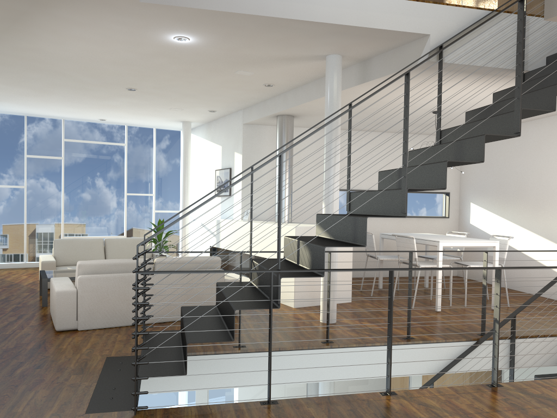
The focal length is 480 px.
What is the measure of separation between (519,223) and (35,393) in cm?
589

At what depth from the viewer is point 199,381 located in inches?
135

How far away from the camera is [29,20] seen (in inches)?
142

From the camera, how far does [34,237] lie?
7763mm

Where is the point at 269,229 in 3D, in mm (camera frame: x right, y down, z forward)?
(-102, 88, 5455)

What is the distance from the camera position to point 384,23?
12.0ft

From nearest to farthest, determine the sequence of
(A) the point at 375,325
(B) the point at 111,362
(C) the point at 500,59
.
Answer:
(B) the point at 111,362
(C) the point at 500,59
(A) the point at 375,325

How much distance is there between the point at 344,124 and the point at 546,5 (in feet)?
12.5

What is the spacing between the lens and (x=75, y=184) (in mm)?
8036

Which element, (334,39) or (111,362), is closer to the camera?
(111,362)

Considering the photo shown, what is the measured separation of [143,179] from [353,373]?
6036 mm

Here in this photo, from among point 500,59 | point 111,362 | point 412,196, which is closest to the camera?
point 111,362

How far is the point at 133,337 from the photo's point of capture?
2448 millimetres

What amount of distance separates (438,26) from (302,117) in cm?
262

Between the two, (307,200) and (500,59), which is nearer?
(500,59)

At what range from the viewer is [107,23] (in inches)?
144

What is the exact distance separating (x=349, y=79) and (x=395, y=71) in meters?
0.65

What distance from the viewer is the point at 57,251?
630 centimetres

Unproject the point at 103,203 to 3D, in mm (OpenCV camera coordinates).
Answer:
(-3005, -314, 8262)

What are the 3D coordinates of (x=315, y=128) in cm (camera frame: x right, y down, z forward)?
(54, -136, 704)

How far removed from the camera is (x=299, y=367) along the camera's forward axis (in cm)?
360

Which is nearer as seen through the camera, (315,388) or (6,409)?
(6,409)

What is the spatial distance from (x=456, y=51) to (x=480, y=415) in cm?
271
